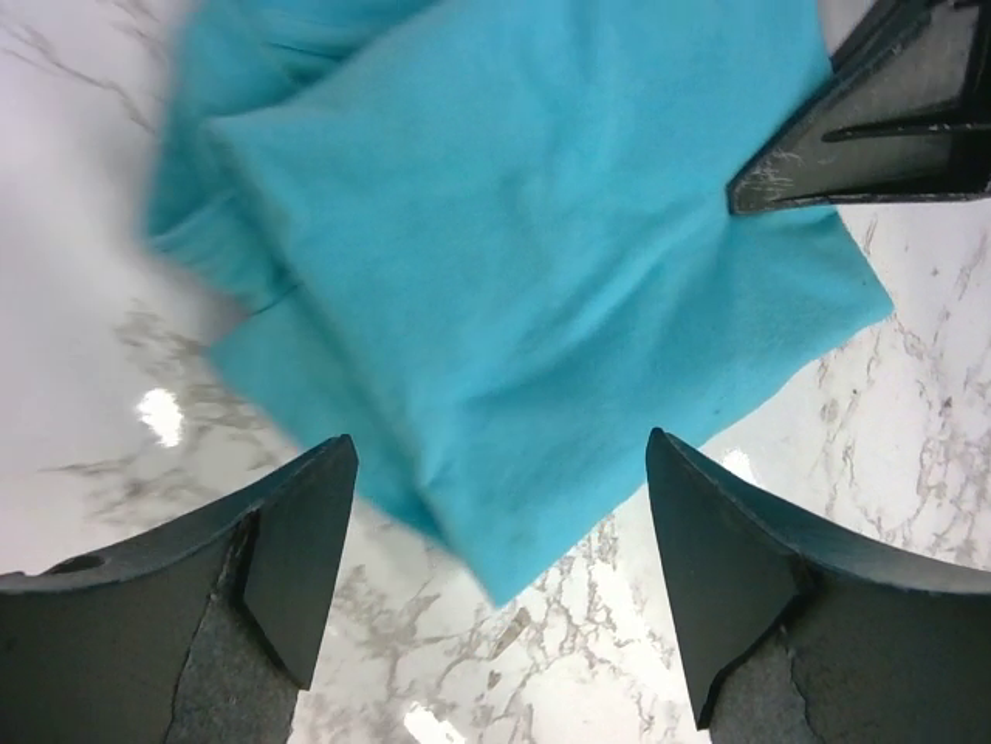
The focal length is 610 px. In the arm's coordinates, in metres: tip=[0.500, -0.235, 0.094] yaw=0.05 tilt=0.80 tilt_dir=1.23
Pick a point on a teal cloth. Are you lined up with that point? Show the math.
Teal cloth: at (456, 202)
Where the gripper would land if lowered vertically: (448, 414)
Offset right in the picture ≈ 0.003 m
Offset up in the picture ≈ 0.064 m
Picture right, in the arm's axes = (cos(yaw), sin(yaw)) = (cos(0.05), sin(0.05)) = (0.999, 0.050)
Picture up, in the arm's axes = (-sin(yaw), cos(yaw)) = (-0.050, 0.999)
Move = offset right × picture right + offset up × picture up = 0.003 × (0.999, 0.050) + 0.064 × (-0.050, 0.999) = (0.000, 0.064) m
Goal = tip + move = (0.500, -0.235) + (0.000, 0.064) = (0.500, -0.171) m
Distance to move = √(0.000² + 0.064²) = 0.064 m
Lined up (within 0.02 m)? 0.064 ≥ 0.02, so no
